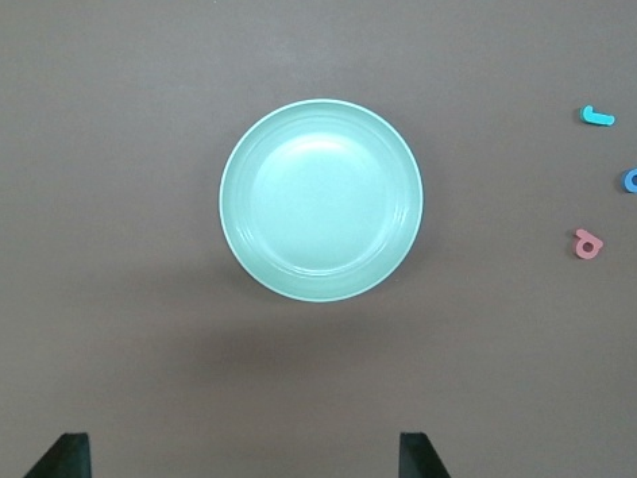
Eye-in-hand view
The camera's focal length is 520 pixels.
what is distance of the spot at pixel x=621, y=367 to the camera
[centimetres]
59.1cm
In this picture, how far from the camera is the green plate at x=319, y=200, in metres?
0.531m
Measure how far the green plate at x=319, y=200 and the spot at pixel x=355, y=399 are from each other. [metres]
0.221m
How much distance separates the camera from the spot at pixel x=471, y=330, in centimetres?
57.0cm
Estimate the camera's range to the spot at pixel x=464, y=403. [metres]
0.584m
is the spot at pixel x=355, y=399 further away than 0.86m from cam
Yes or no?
no
